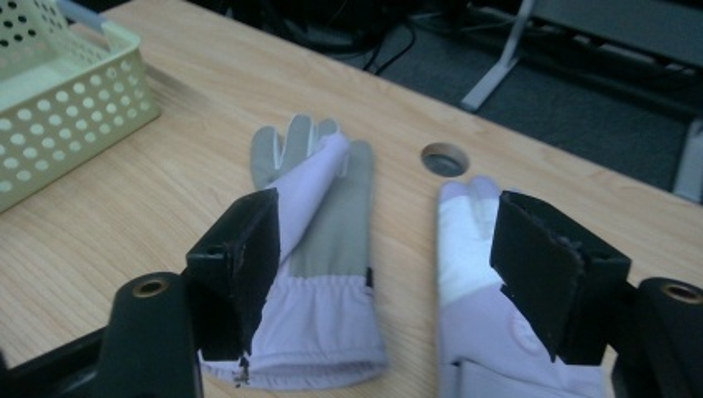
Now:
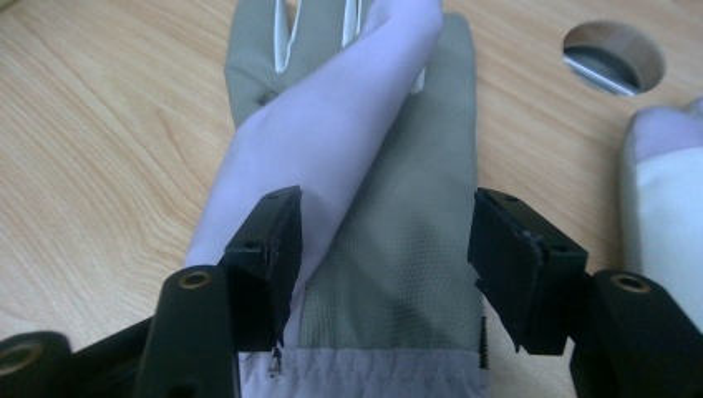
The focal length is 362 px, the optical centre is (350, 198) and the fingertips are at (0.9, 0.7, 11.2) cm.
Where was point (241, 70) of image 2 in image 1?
[259, 168]
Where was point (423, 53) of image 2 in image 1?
[340, 159]
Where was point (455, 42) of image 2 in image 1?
[361, 153]
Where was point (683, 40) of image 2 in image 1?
[479, 151]
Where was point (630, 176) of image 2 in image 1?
[437, 210]
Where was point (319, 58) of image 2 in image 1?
[296, 162]
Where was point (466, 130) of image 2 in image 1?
[365, 193]
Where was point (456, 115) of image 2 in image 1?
[361, 186]
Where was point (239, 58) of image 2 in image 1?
[257, 162]
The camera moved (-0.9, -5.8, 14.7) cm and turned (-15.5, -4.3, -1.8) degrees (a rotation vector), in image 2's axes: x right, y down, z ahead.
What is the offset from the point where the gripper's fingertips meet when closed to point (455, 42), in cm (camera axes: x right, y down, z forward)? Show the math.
Same point in image 1: (361, 153)
Lens distortion: small
Without the rotation = (361, 153) rotated by (15.5, 4.3, 1.8) degrees = (393, 48)
Shift in x = 393 − 455 = -62 px
Pixels from centre = 393 − 350 = 43 px
Depth = (focal length × move right − pixels from centre × move ahead) / shift = (362 × (-0.9) − 43 × 14.7) / (-62) = (-325.8 − 632.1) / (-62) = -957.9 / (-62) = 15.4 cm
Right of the camera = (x − centre x) × depth / focal length = (455 − 350) × 15.4 / 362 = 4.5 cm
Down from the camera = (y − centre y) × depth / focal length = (42 − 198) × 15.4 / 362 = -6.6 cm
Offset = (right, down, depth) − fingertips = (4.5, -6.6, 15.4) − (0.9, 0.7, 11.2) = (3.6, -7.3, 4.2) cm
Is that point where the fingertips would close? no
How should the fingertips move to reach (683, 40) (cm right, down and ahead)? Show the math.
Same point in image 1: (479, 151)
Lens distortion: small
Without the rotation = (479, 151) rotated by (15.5, 4.3, 1.8) degrees = (525, 47)
Shift in x = 525 − 683 = -158 px
Pixels from centre = 525 − 350 = 175 px
Depth = (focal length × move right − pixels from centre × move ahead) / shift = (362 × (-0.9) − 175 × 14.7) / (-158) = (-325.8 − 2572.5) / (-158) = -2898.3 / (-158) = 18.3 cm
Right of the camera ≈ 17.0 cm
Down from the camera ≈ -8.1 cm
Offset = (right, down, depth) − fingertips = (17.0, -8.1, 18.3) − (0.9, 0.7, 11.2) = (16.1, -8.8, 7.1) cm
Is that point where the fingertips would close? no
